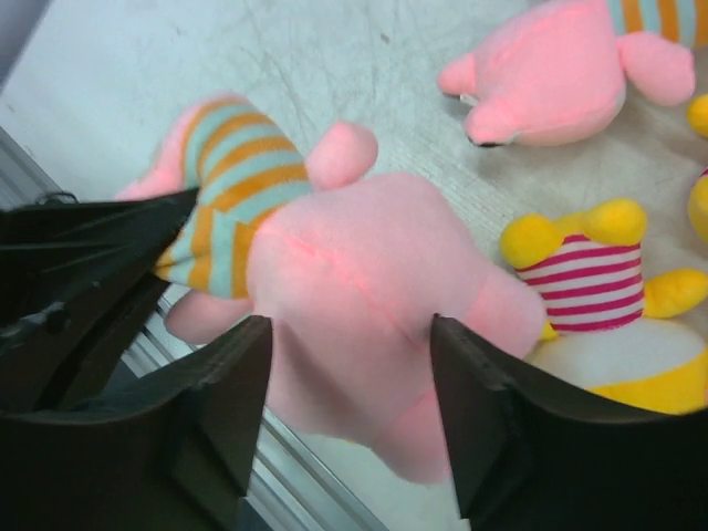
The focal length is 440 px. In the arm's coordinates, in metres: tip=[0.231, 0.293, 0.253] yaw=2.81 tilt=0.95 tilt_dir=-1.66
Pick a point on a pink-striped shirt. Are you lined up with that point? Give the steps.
Pink-striped shirt: at (591, 284)
Spot straight below the gripper: (349, 317)
Gap right in the image ≈ 0.110 m
Gap up in the image ≈ 0.012 m
Image right, in the arm's axes = (cos(yaw), sin(yaw)) = (cos(2.81), sin(2.81)) = (-0.946, 0.326)
Image up, in the arm's axes = (-sin(yaw), cos(yaw)) = (-0.326, -0.946)
Move = gap right × image right + gap up × image up = 0.110 × (-0.946, 0.326) + 0.012 × (-0.326, -0.946) = (-0.108, 0.025) m
Target = tip + move = (0.231, 0.293) + (-0.108, 0.025) = (0.123, 0.318) m
Length of the move = √((-0.108)² + 0.025²) = 0.111 m
Lined up (within 0.02 m)? 0.111 ≥ 0.02, so no
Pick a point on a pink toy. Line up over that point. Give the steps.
Pink toy: at (355, 264)
Spot straight below the gripper: (349, 317)
Gap right in the image ≈ 0.002 m
Gap up in the image ≈ 0.019 m
Image right, in the arm's axes = (cos(yaw), sin(yaw)) = (cos(2.81), sin(2.81)) = (-0.946, 0.326)
Image up, in the arm's axes = (-sin(yaw), cos(yaw)) = (-0.326, -0.946)
Move = gap right × image right + gap up × image up = 0.002 × (-0.946, 0.326) + 0.019 × (-0.326, -0.946) = (-0.008, -0.017) m
Target = tip + move = (0.231, 0.293) + (-0.008, -0.017) = (0.223, 0.276) m
Length of the move = √((-0.008)² + (-0.017)²) = 0.019 m
Lined up before the move (within 0.02 m)? 0.019 < 0.02, so yes
